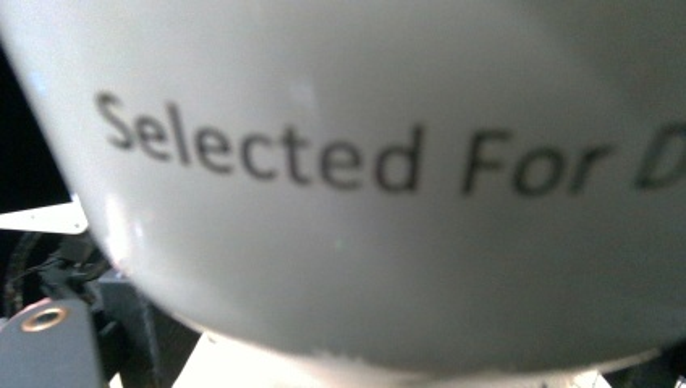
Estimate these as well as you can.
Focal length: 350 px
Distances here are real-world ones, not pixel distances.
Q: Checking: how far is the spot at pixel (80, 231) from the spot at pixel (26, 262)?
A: approx 4.9 cm
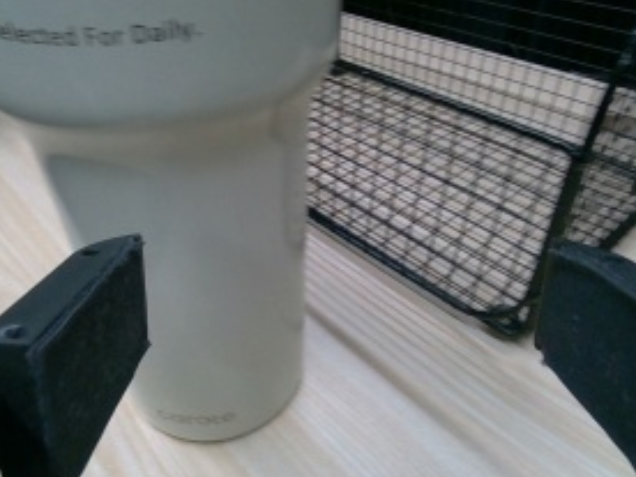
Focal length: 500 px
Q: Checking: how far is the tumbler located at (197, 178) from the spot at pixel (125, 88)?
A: approx 3.0 cm
